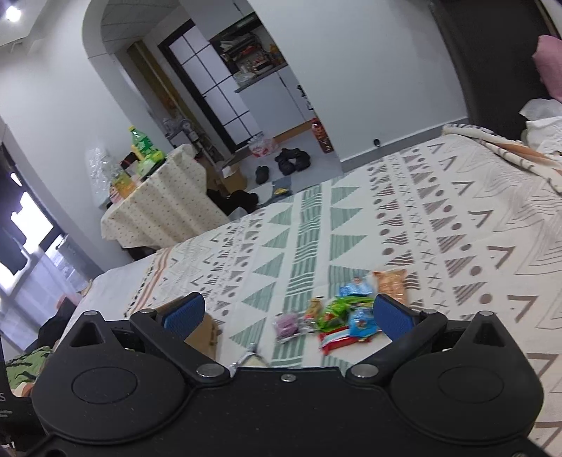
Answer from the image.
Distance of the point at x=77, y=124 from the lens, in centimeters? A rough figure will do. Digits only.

139

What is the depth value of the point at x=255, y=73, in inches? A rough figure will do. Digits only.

96

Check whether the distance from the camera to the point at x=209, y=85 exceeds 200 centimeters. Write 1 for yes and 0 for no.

1

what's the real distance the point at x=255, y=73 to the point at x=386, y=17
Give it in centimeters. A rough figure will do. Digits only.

180

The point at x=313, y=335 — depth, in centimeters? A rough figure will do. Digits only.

36

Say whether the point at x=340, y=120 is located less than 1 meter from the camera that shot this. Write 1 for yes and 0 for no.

0

